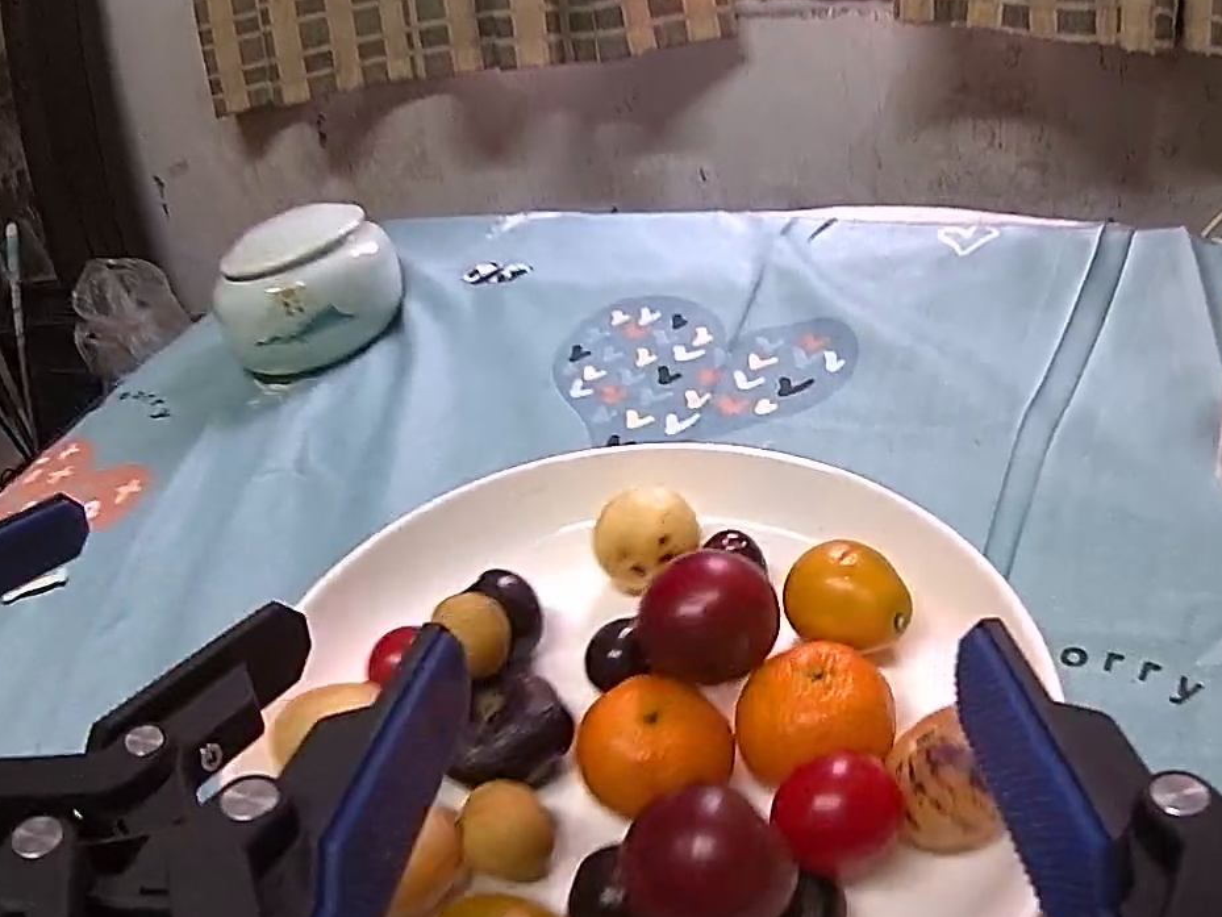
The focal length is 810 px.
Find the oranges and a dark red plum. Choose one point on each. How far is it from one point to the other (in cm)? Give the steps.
Oranges: pixel (812, 709), depth ≈ 20.7 cm
Dark red plum: pixel (709, 617), depth ≈ 22.7 cm
Difference in the image plane ≈ 3.5 cm
Depth difference = 22.7 - 20.7 = 2.0 cm
Total distance = √(difference in the image plane² + depth difference²) = √(3.5² + 2.0²) = 4.0 cm
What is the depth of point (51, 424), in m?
1.279
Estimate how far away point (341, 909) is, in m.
0.062
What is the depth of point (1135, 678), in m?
0.239
